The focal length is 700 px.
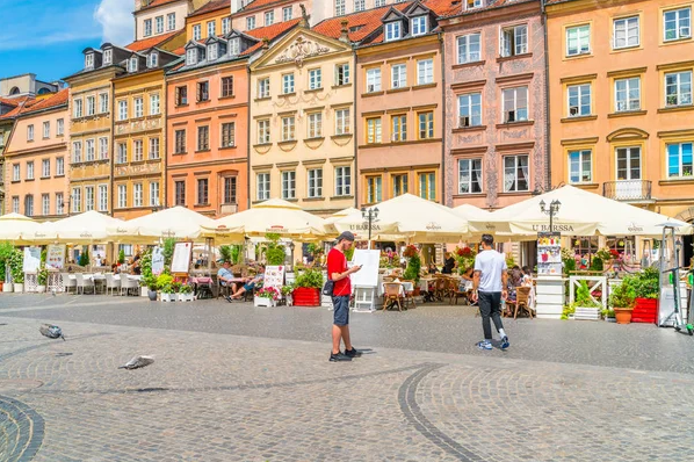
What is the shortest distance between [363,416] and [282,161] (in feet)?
114

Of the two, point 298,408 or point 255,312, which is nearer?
point 298,408

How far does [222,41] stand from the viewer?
1753 inches

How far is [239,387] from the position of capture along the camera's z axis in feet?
26.5

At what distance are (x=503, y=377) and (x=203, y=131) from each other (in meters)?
38.2

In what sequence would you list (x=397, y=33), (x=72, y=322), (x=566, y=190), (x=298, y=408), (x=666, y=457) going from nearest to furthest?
(x=666, y=457) < (x=298, y=408) < (x=72, y=322) < (x=566, y=190) < (x=397, y=33)

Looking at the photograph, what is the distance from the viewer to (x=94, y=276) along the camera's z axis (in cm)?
2566

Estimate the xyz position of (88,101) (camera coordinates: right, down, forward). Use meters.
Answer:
(-18.73, -9.38, 50.59)

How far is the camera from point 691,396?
750cm

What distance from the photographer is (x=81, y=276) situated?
25.5 meters

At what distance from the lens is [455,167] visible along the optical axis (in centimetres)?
3481

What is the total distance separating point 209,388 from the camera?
8023 millimetres

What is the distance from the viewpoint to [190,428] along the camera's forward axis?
633 cm

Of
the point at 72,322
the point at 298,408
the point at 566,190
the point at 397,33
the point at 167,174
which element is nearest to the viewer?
the point at 298,408

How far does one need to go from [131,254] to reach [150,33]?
2063 cm

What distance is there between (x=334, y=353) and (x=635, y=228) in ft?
34.4

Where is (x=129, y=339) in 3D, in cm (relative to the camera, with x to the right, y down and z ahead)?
(-381, 190, 1223)

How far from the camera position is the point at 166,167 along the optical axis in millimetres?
45750

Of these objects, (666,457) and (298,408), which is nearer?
(666,457)

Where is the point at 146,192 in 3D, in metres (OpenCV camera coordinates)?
(-13.41, -2.60, 46.72)

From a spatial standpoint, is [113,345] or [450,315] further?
[450,315]

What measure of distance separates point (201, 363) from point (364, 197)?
28.4 meters

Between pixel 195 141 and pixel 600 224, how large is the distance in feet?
105
